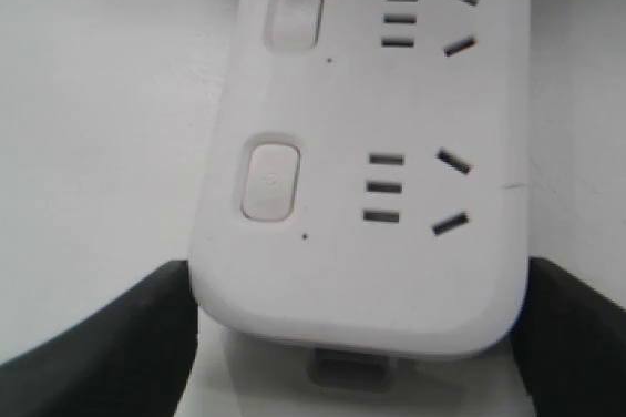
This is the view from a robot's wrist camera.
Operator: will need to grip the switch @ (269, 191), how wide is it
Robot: 1.1 centimeters
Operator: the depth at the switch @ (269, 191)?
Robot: 11.7 centimeters
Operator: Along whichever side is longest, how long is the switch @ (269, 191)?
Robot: 1.7 centimeters
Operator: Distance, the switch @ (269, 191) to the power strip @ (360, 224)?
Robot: 2.1 centimeters
